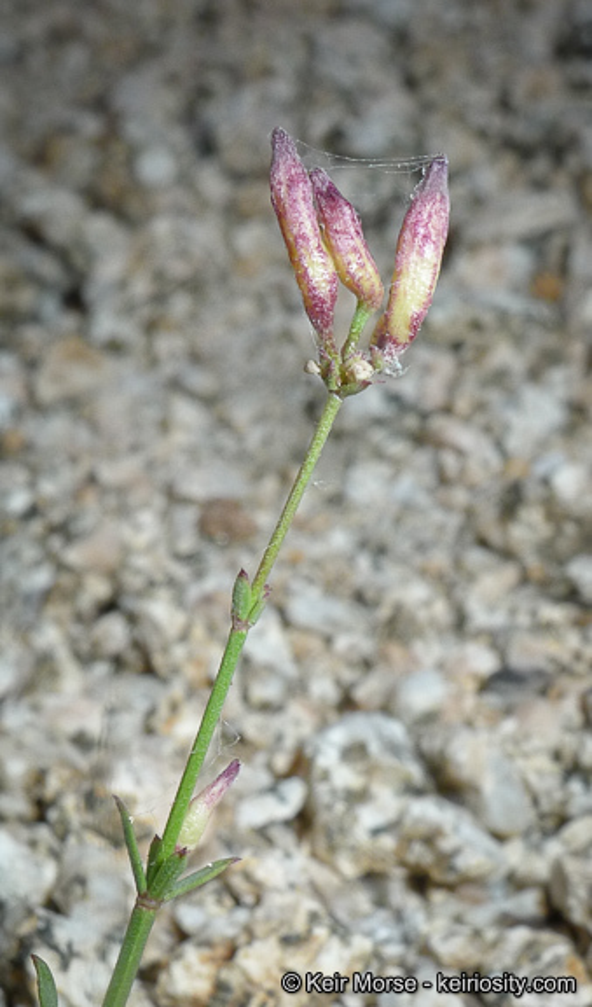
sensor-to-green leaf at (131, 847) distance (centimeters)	8
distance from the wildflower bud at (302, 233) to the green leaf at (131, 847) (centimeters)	3
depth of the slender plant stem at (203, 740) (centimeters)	8
